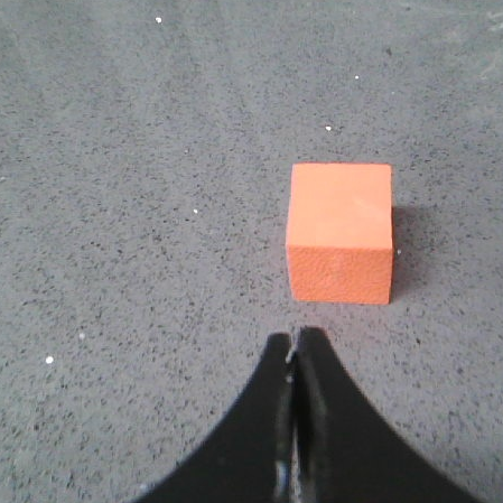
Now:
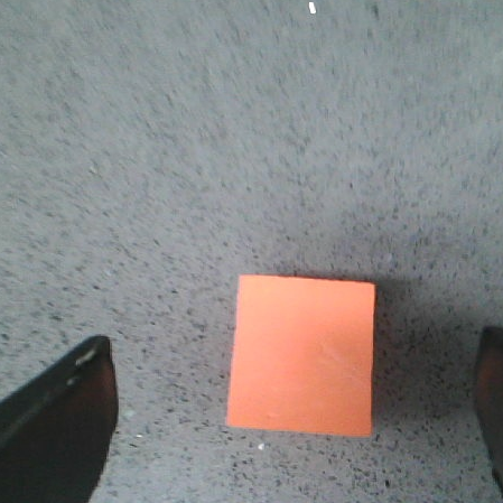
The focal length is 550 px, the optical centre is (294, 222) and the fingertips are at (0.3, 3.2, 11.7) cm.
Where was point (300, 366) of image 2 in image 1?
[338, 211]
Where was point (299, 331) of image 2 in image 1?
[337, 191]
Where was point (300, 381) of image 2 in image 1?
[338, 219]
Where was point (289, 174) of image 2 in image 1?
[329, 147]
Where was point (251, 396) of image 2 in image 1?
[303, 228]
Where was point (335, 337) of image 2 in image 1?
[363, 194]
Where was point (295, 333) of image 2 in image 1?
[333, 192]
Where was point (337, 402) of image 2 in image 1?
[366, 230]
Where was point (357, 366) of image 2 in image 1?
[380, 209]
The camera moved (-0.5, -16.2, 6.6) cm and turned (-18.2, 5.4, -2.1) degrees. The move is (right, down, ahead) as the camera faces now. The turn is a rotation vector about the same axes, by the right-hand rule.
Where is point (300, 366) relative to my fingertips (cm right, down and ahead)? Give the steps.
In image 1: (338, 211)
Lens distortion: small
With the camera's turn undone = (338, 211) rotated by (18.2, -5.4, 2.1) degrees = (290, 30)
Disparity in y = 30 − 366 = -336 px
Pixels from centre = 30 − 222 = -192 px
Depth = (focal length × move down − pixels from centre × move ahead) / disparity = (550 × (-16.2) − (-192) × 6.6) / (-336) = (-8910 − (-1267.2)) / (-336) = -7642.8 / (-336) = 22.7 cm
Right of the camera = (x − centre x) × depth / focal length = (300 − 294) × 22.7 / 550 = 0.2 cm
Down from the camera = (y − centre y) × depth / focal length = (366 − 222) × 22.7 / 550 = 5.9 cm
Offset = (right, down, depth) − fingertips = (0.2, 5.9, 22.7) − (0.3, 3.2, 11.7) = (-0.1, 2.7, 11.0) cm
Is that point where the fingertips would close? no
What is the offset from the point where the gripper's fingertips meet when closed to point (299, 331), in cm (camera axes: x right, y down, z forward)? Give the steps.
In image 1: (337, 191)
Lens distortion: small
With the camera's turn undone = (337, 191) rotated by (18.2, -5.4, 2.1) degrees = (290, 7)
Disparity in y = 7 − 331 = -324 px
Pixels from centre = 7 − 222 = -215 px
Depth = (focal length × move down − pixels from centre × move ahead) / disparity = (550 × (-16.2) − (-215) × 6.6) / (-324) = (-8910 − (-1419)) / (-324) = -7491 / (-324) = 23.1 cm
Right of the camera = (x − centre x) × depth / focal length = (299 − 294) × 23.1 / 550 = 0.2 cm
Down from the camera = (y − centre y) × depth / focal length = (331 − 222) × 23.1 / 550 = 4.6 cm
Offset = (right, down, depth) − fingertips = (0.2, 4.6, 23.1) − (0.3, 3.2, 11.7) = (-0.1, 1.4, 11.4) cm
Is that point where the fingertips would close? no
